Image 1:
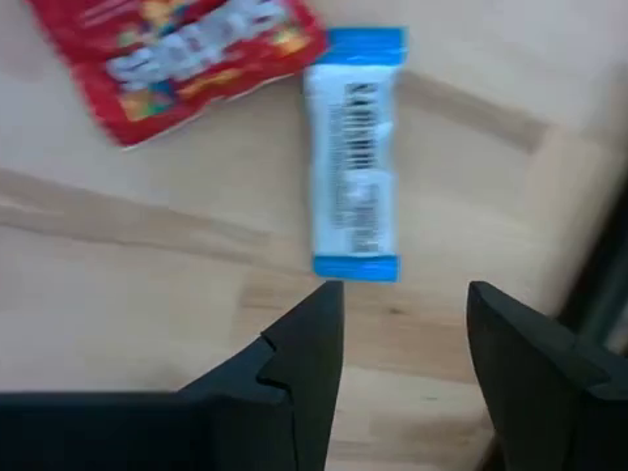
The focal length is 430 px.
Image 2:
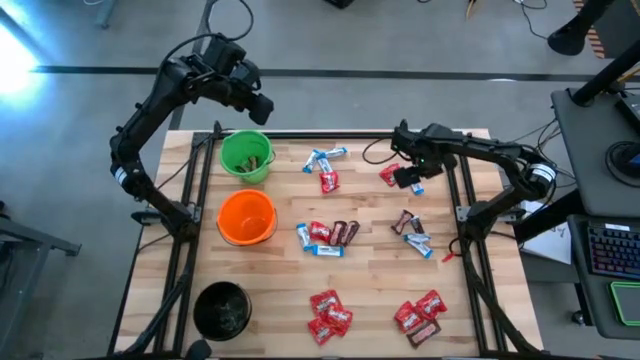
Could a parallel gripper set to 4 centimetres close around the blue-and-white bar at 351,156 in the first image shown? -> yes
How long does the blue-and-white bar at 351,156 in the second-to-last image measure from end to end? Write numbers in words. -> ten centimetres
